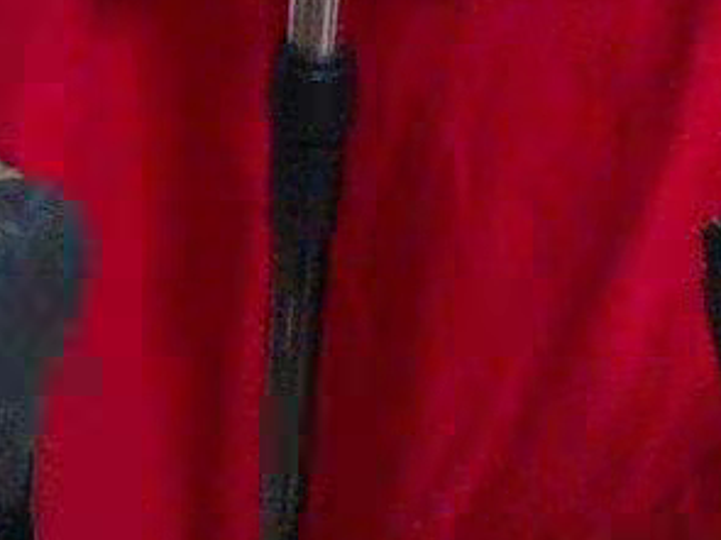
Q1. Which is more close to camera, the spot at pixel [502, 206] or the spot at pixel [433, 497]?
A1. the spot at pixel [502, 206]

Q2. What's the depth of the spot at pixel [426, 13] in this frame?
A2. 33.1 cm

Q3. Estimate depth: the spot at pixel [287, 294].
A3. 38.6 cm

